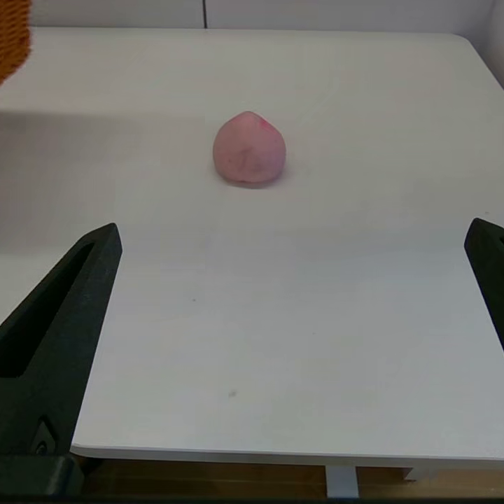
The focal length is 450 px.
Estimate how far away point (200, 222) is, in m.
0.357
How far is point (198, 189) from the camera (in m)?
0.385
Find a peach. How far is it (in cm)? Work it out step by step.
Position in the image: (248, 148)
Endpoints: (246, 187), (252, 112)
Size in the image = √((252 − 246)² + (187 − 112)²) = 75 px
Real size ≈ 6.3 cm
Depth = focal length × real size ÷ size in the image = 450 × 6.3 ÷ 75 = 37.8 cm
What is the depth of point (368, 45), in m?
0.585
